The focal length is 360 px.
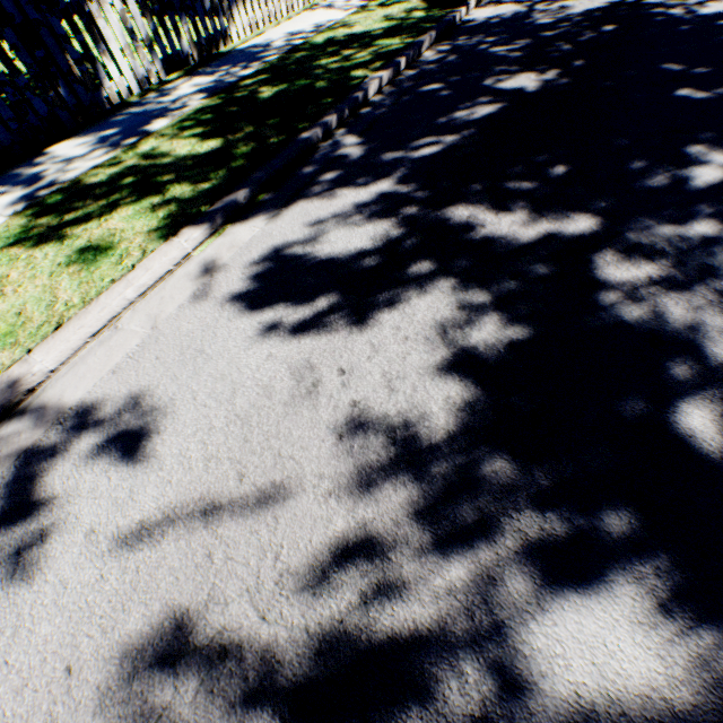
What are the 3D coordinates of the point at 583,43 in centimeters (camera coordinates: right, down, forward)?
(299, -428, 486)

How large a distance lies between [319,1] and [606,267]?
29.3 feet

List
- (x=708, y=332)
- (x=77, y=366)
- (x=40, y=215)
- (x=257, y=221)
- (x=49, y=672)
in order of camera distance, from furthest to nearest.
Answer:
(x=40, y=215) > (x=257, y=221) > (x=77, y=366) > (x=708, y=332) > (x=49, y=672)

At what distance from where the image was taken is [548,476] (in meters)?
1.71

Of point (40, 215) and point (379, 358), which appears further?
point (40, 215)

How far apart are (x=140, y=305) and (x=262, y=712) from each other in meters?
2.60

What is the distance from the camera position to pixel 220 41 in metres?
6.27

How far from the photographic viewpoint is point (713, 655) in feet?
4.24

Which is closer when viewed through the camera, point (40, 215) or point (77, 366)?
point (77, 366)

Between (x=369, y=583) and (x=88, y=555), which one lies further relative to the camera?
(x=88, y=555)

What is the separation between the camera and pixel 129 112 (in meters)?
4.94

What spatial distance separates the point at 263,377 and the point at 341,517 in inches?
38.3

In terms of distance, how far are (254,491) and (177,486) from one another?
0.43 metres

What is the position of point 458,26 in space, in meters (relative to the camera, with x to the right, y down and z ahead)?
(1.59, -5.51, 5.94)

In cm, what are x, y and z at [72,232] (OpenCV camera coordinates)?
(-261, -117, 327)

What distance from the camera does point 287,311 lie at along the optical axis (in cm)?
255

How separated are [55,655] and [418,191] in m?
3.71

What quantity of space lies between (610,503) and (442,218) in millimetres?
2299

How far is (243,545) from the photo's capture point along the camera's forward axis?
1.68 meters

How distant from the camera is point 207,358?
7.79 ft

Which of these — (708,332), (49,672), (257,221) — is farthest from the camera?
(257,221)

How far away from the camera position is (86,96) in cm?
492

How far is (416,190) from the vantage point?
325 cm
